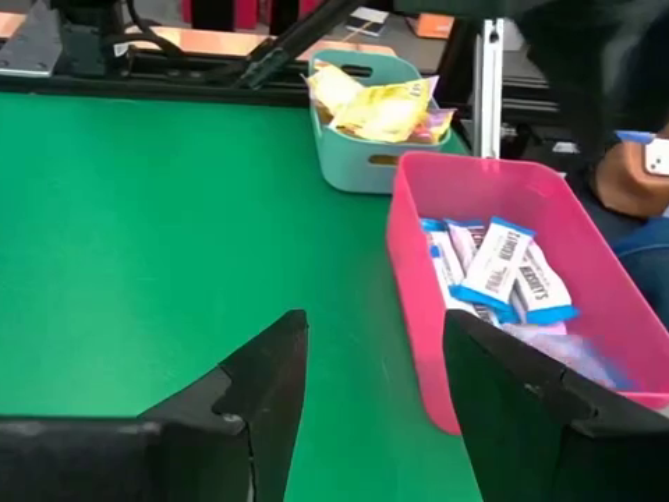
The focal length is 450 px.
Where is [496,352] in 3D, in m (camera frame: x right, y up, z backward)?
(0.029, -0.018, -0.082)

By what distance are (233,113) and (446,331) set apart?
391 mm

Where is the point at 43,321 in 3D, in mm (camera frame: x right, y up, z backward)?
(-171, -41, -257)

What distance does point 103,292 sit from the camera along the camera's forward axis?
0.28 m

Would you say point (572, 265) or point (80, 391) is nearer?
point (80, 391)

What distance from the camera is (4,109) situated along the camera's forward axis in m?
0.38

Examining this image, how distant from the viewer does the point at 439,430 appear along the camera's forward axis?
0.26 meters

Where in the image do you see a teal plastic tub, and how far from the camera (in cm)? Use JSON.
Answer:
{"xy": [349, 140], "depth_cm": 34.0}

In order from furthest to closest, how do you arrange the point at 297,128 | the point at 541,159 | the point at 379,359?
the point at 541,159
the point at 297,128
the point at 379,359

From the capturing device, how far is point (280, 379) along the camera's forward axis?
0.07 meters

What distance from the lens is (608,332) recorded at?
27.9cm

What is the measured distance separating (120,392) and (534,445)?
0.23m

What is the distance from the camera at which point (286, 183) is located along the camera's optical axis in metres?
0.38

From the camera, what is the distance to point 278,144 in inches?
16.50

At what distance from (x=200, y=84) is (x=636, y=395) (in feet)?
1.38

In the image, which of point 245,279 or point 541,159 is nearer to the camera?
point 245,279

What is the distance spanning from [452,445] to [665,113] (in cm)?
19.2

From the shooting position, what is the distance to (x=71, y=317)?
0.858ft
